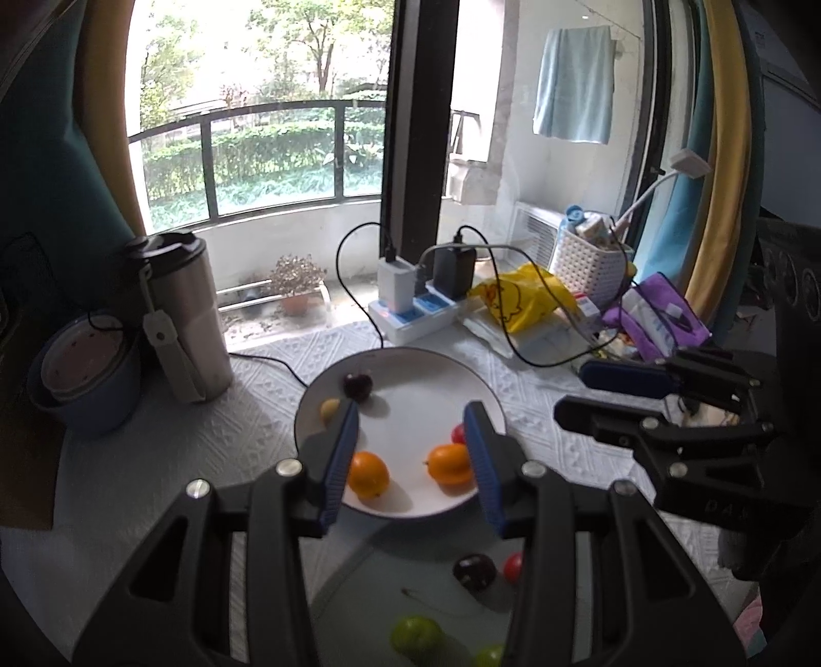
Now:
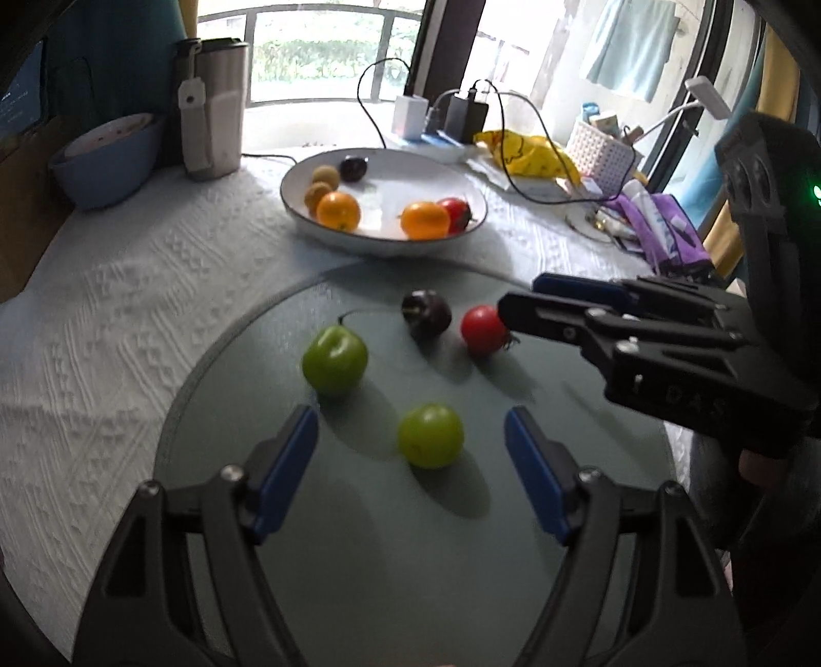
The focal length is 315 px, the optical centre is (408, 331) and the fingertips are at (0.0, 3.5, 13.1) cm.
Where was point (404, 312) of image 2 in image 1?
[456, 576]
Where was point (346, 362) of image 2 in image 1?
[430, 642]
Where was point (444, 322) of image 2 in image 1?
[491, 577]
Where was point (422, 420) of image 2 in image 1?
[490, 657]
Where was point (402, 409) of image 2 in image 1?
[471, 646]
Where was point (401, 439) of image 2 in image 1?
out of view
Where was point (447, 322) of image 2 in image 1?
[493, 575]
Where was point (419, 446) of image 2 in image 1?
out of view
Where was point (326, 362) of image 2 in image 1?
[416, 646]
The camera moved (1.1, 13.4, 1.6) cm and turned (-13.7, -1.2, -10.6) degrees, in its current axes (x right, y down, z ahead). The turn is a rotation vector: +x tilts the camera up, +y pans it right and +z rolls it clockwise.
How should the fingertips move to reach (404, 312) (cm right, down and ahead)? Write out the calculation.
In image 1: (456, 576)
Lens distortion: too large to triangulate
Depth by eye ≈ 17.6 cm
Right of the camera = (x - centre x) × depth / focal length = (404 - 408) × 17.6 / 315 = -0.2 cm
Down from the camera = (y - centre y) × depth / focal length = (312 - 331) × 17.6 / 315 = -1.1 cm
From the fingertips = (right, down, depth) - fingertips = (-0.2, -1.1, 17.6) - (0.0, 3.5, 13.1) = (-0.2, -4.6, 4.5) cm
Between the fingers? no
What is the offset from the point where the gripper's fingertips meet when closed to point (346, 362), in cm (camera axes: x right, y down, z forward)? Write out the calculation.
In image 1: (430, 642)
Lens distortion: too large to triangulate
Depth by eye ≈ 13.4 cm
Right of the camera = (x - centre x) × depth / focal length = (346 - 408) × 13.4 / 315 = -2.6 cm
Down from the camera = (y - centre y) × depth / focal length = (362 - 331) × 13.4 / 315 = 1.3 cm
From the fingertips = (right, down, depth) - fingertips = (-2.6, 1.3, 13.4) - (0.0, 3.5, 13.1) = (-2.6, -2.2, 0.3) cm
Between the fingers? no
